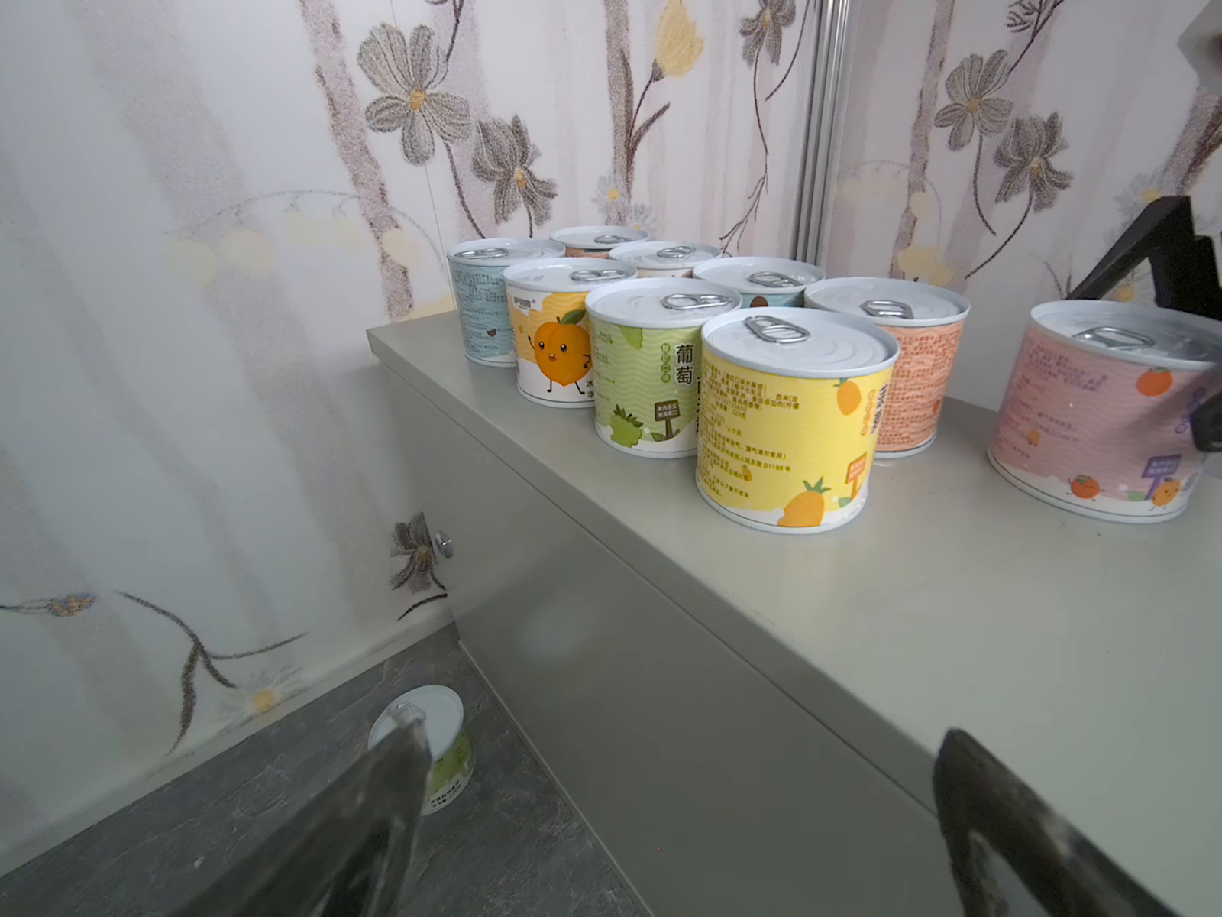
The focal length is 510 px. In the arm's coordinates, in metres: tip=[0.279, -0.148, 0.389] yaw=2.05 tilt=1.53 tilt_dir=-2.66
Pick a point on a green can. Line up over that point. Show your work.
Green can: at (647, 316)
Going straight down, the gripper lands at: (674, 843)
Offset right in the picture ≈ -0.010 m
Offset up in the picture ≈ 0.164 m
Picture right, in the arm's axes = (cos(yaw), sin(yaw)) = (cos(2.05), sin(2.05)) = (-0.461, 0.887)
Picture up, in the arm's axes = (-sin(yaw), cos(yaw)) = (-0.887, -0.461)
Move = offset right × picture right + offset up × picture up = -0.010 × (-0.461, 0.887) + 0.164 × (-0.887, -0.461) = (-0.141, -0.084) m
Goal = tip + move = (0.279, -0.148) + (-0.141, -0.084) = (0.138, -0.232) m
Length of the move = √((-0.141)² + (-0.084)²) = 0.164 m
Lined up already (within 0.02 m)? 0.164 ≥ 0.02, so no
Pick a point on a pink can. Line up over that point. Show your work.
Pink can: at (1115, 374)
Going straight down, the gripper lands at: (674, 843)
Offset right in the picture ≈ 0.157 m
Offset up in the picture ≈ 0.112 m
Picture right, in the arm's axes = (cos(yaw), sin(yaw)) = (cos(2.05), sin(2.05)) = (-0.461, 0.887)
Picture up, in the arm's axes = (-sin(yaw), cos(yaw)) = (-0.887, -0.461)
Move = offset right × picture right + offset up × picture up = 0.157 × (-0.461, 0.887) + 0.112 × (-0.887, -0.461) = (-0.172, 0.088) m
Goal = tip + move = (0.279, -0.148) + (-0.172, 0.088) = (0.107, -0.060) m
Length of the move = √((-0.172)² + 0.088²) = 0.193 m
Lined up already (within 0.02 m)? 0.193 ≥ 0.02, so no
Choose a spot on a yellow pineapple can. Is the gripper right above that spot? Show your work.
Yellow pineapple can: at (794, 367)
Going straight down, the gripper lands at: (674, 843)
Offset right in the picture ≈ 0.042 m
Offset up in the picture ≈ 0.102 m
Picture right, in the arm's axes = (cos(yaw), sin(yaw)) = (cos(2.05), sin(2.05)) = (-0.461, 0.887)
Picture up, in the arm's axes = (-sin(yaw), cos(yaw)) = (-0.887, -0.461)
Move = offset right × picture right + offset up × picture up = 0.042 × (-0.461, 0.887) + 0.102 × (-0.887, -0.461) = (-0.110, -0.010) m
Goal = tip + move = (0.279, -0.148) + (-0.110, -0.010) = (0.169, -0.158) m
Length of the move = √((-0.110)² + (-0.010)²) = 0.110 m
Lined up (within 0.02 m)? 0.110 ≥ 0.02, so no
